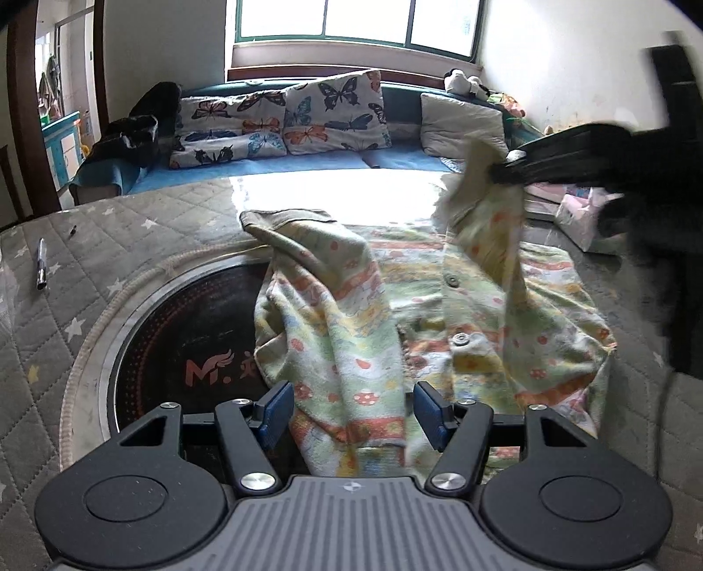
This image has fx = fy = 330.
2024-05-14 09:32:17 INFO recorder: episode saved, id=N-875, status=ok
**Depth reading at point (236, 160) (inches)?**
54.8 in.

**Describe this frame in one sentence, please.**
A black two-jawed gripper is over a colorful patterned shirt on a quilted table cover, with another dark arm at the right and a sofa with cushions under a window behind.

**I'd like the distance from the camera to point (269, 275). Measure in inches.**
11.1 in.

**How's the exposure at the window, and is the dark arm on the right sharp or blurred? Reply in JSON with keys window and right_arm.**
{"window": "overexposed", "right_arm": "blurred"}

**Determine whether the pinkish-red logo @ (210, 369) is located at a distance greater than 10 in from the camera.**
No.

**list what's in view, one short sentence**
There's a gripper, a dark arm, a patterned shirt, a pen, a quilted cover, a sofa, cushions, a stuffed toy and a window.

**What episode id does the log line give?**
N-875

